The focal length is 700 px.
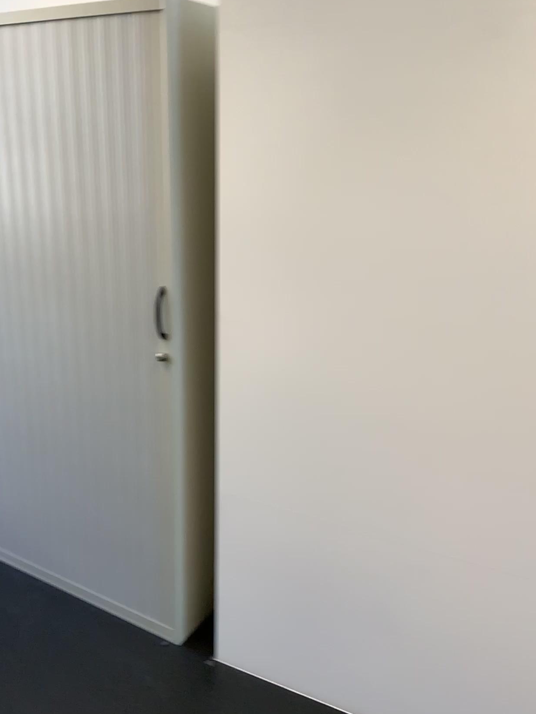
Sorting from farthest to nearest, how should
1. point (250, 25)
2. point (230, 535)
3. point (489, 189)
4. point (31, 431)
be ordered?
point (31, 431), point (230, 535), point (250, 25), point (489, 189)

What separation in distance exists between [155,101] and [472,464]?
3.92 feet

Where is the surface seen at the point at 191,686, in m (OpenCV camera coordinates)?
(-0.22, 0.97, 2.08)

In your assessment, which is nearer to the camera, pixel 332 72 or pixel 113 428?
pixel 332 72

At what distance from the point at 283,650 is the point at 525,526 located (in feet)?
2.76

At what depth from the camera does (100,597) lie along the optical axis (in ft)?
7.86

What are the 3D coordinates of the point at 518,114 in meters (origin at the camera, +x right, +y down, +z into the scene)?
(0.51, -0.49, 1.41)

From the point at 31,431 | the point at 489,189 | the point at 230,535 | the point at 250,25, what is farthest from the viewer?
the point at 31,431

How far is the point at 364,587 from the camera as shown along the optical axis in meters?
1.88

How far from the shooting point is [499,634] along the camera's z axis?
5.71 feet

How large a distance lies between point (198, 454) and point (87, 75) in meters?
1.15

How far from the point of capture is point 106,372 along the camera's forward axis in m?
2.12

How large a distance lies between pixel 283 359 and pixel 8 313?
103 centimetres

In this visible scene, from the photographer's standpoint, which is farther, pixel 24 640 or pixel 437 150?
pixel 24 640

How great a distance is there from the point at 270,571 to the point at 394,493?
482 millimetres

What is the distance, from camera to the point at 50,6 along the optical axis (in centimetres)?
186

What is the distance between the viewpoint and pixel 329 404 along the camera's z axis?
5.88 ft

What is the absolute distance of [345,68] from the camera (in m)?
1.54

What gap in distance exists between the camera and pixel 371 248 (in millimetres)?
1631

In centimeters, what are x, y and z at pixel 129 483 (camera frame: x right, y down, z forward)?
(-44, 40, 220)

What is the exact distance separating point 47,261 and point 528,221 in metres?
1.40

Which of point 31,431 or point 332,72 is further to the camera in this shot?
point 31,431

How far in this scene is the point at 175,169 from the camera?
6.01ft
